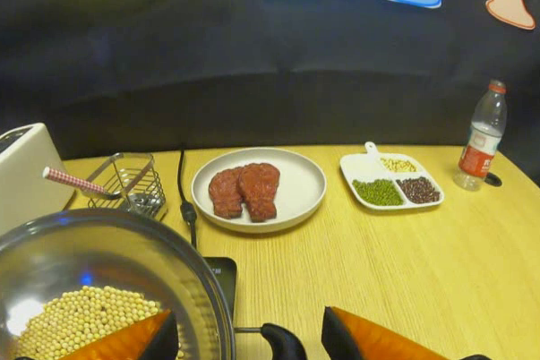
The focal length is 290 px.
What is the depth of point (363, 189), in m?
0.428
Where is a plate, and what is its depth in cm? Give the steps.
Position in the image: (299, 197)
Endpoints: (191, 190), (325, 190)
Size in pixels = 325 - 191 = 134 px
Real size: about 20.4 cm
Depth = focal length * real size / size in pixels = 290 * 20.4 / 134 = 44.1 cm
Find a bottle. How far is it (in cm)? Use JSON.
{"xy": [474, 154], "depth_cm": 38.0}
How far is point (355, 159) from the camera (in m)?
0.493
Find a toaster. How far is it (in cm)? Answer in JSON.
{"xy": [0, 206], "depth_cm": 27.6}
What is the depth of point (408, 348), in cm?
9.2
